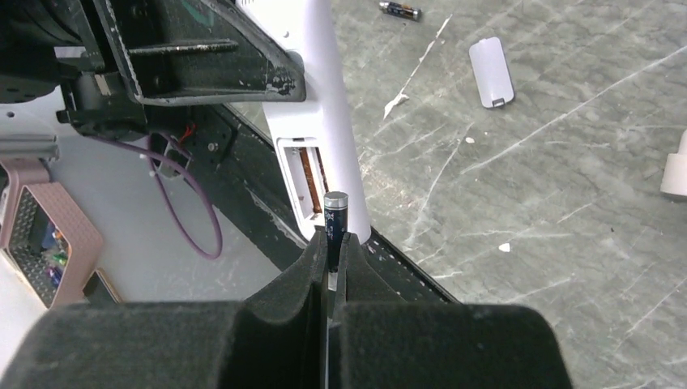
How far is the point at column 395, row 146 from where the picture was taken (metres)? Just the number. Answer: 0.365
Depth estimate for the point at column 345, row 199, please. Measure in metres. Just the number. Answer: 0.142
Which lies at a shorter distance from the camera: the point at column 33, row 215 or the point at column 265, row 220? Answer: point at column 265, row 220
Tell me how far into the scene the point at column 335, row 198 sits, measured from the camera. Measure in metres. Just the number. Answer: 0.140
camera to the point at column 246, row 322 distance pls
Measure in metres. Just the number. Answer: 0.035
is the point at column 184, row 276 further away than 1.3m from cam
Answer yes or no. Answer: No
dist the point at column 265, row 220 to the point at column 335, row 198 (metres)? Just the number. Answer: 0.324
